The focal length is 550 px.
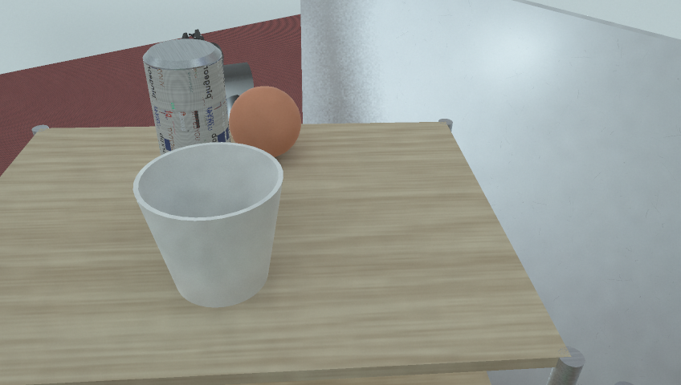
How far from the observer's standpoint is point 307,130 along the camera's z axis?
0.570m

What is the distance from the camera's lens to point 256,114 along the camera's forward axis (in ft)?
1.563

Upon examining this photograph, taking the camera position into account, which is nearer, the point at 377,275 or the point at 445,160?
the point at 377,275

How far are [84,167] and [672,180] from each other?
2.599 feet

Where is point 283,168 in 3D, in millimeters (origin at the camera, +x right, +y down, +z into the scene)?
(-53, -23, 506)

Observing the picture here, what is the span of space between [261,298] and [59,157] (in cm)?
27.8

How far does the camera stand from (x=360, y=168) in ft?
1.671

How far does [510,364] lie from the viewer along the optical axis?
0.330 meters

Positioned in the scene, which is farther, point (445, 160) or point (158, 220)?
point (445, 160)

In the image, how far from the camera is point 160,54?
0.368 m

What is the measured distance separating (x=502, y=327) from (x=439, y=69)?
821 millimetres

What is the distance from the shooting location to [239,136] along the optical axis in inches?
19.20

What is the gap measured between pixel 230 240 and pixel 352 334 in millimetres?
97

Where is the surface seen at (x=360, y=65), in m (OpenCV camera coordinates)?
(0.048, -0.298, 1.277)

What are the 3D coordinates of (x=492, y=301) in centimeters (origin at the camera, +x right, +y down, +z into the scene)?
(10.3, 7.3, 36.8)

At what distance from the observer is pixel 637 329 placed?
3.100ft

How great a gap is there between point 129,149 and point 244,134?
12.8 cm

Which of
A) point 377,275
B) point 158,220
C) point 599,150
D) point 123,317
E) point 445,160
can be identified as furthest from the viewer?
point 599,150

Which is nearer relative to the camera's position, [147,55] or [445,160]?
[147,55]

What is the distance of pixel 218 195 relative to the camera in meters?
0.389

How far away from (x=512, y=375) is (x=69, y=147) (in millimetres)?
1065

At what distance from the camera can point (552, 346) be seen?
336mm

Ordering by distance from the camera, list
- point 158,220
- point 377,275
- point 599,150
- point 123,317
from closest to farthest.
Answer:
point 158,220 < point 123,317 < point 377,275 < point 599,150
